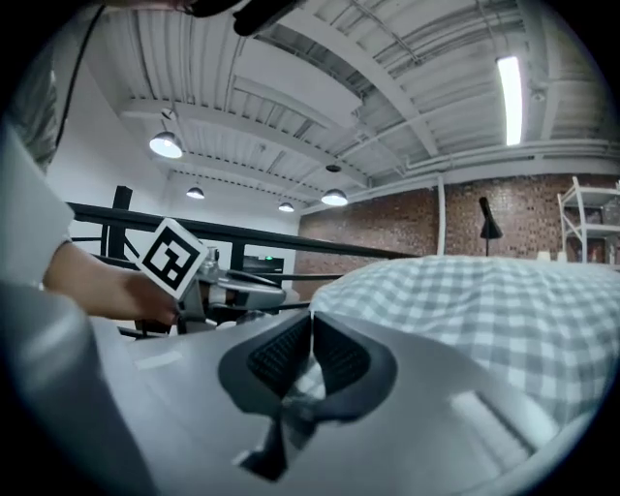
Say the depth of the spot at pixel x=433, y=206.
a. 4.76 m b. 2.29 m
b
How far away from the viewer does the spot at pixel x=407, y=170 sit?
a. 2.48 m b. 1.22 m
a
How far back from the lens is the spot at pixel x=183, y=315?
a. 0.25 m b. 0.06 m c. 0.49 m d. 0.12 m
d
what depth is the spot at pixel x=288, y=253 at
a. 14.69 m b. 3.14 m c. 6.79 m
c
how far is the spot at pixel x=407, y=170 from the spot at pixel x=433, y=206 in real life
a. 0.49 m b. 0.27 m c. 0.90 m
c
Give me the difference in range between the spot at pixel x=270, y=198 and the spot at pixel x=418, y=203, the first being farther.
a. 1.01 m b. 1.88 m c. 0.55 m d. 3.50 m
d
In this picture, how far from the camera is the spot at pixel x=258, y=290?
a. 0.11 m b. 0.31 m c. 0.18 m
c
